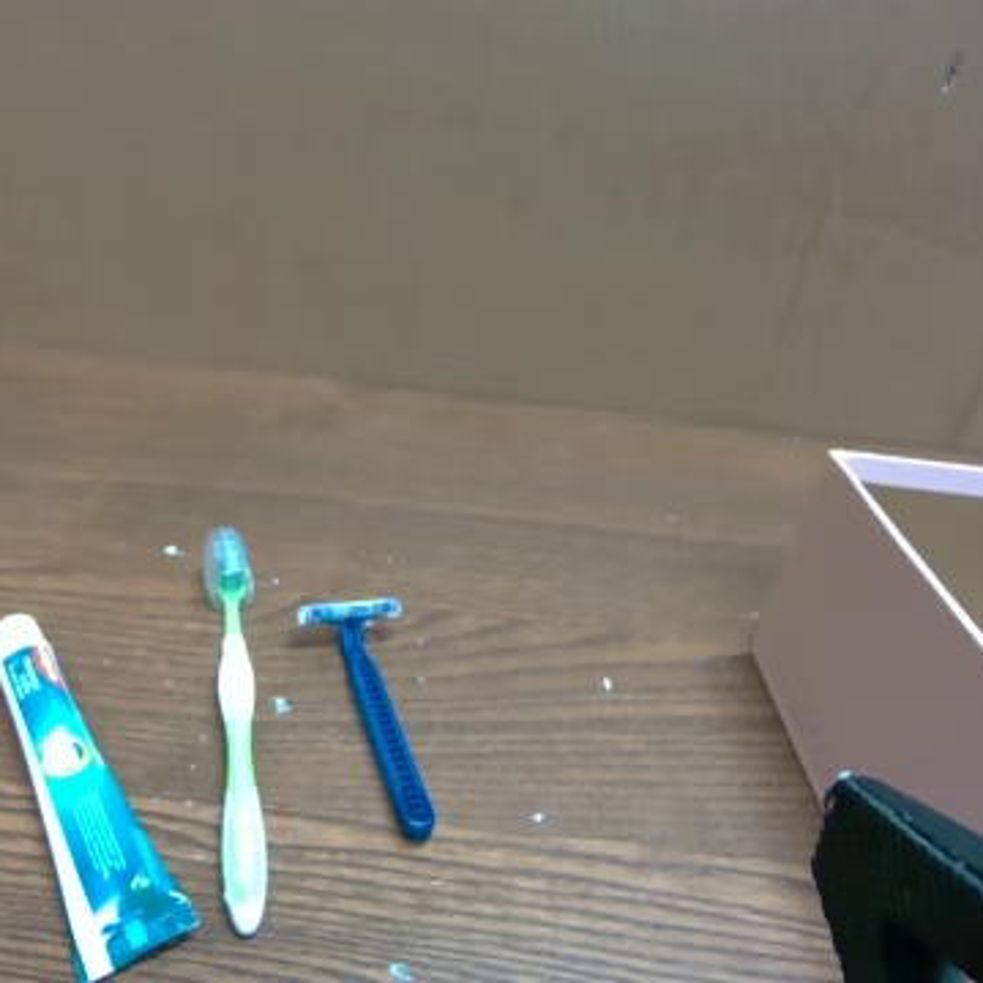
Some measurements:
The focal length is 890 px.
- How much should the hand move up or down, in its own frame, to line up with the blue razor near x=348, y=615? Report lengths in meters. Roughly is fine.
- Down 0.14 m
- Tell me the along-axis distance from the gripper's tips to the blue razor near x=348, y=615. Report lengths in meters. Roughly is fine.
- Roughly 0.24 m
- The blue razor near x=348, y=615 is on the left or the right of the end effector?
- Left
